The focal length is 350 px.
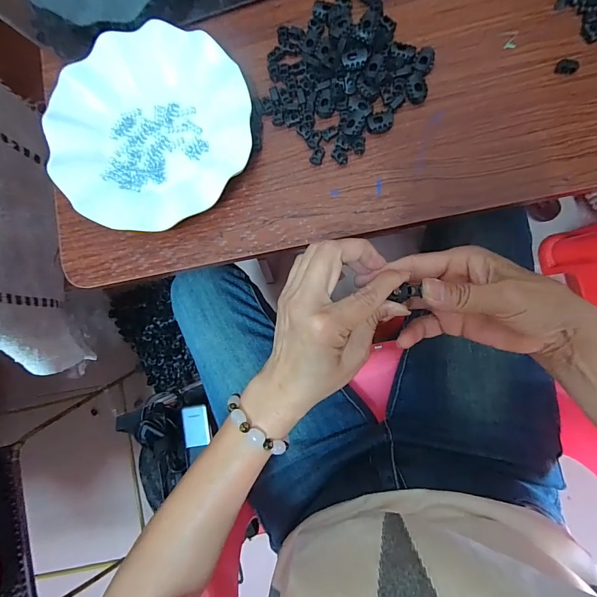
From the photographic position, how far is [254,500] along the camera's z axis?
436mm

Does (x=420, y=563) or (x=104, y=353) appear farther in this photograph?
(x=104, y=353)

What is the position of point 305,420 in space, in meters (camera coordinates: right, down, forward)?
(0.008, 0.148, 0.423)

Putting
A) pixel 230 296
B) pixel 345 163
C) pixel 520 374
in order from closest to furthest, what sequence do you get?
pixel 345 163, pixel 520 374, pixel 230 296

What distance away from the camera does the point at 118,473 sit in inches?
34.29

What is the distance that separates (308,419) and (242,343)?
126 mm

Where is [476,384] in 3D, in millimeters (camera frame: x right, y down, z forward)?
(201, 97, 394)

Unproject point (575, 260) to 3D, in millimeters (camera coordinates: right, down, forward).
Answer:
(556, -76, 701)

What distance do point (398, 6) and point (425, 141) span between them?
125 millimetres

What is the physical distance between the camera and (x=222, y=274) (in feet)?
1.55

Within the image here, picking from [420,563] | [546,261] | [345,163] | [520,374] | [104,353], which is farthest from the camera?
[104,353]

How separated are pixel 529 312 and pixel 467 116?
0.591 feet

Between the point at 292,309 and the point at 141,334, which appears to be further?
the point at 141,334

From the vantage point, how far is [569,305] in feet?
0.77

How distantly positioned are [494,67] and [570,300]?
0.692ft

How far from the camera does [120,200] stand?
0.31 m

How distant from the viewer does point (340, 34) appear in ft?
0.97

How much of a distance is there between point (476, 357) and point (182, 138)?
38.3 cm

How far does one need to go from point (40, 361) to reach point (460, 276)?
1.477 feet

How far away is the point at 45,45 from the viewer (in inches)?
12.71

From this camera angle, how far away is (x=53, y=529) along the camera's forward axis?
769 mm

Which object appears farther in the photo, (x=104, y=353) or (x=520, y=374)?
(x=104, y=353)

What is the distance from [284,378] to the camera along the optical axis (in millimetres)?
259
